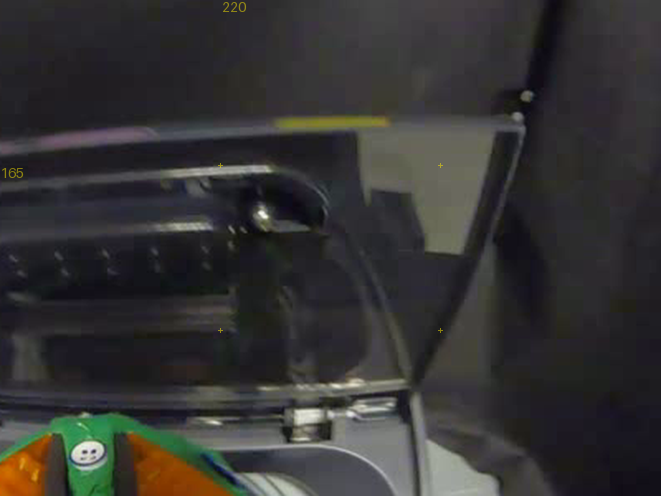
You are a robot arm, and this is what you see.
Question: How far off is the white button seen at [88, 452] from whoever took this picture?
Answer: ~4.8 in

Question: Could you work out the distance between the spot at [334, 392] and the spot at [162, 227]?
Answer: ~7.3 in

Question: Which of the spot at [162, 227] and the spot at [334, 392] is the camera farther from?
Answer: the spot at [334, 392]

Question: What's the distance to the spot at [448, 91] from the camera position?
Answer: ~30.9 in

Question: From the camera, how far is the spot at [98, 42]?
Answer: ~21.9 in

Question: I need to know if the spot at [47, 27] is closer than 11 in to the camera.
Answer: no

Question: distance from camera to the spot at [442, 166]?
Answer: ~8.7 in

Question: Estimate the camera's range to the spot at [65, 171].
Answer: ~7.4 in

